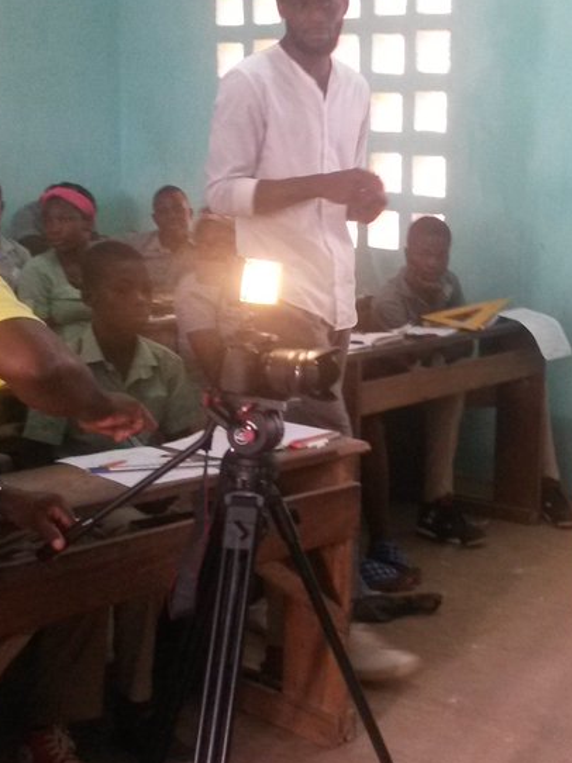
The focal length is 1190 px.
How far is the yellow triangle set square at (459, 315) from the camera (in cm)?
396.7
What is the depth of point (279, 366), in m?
1.621
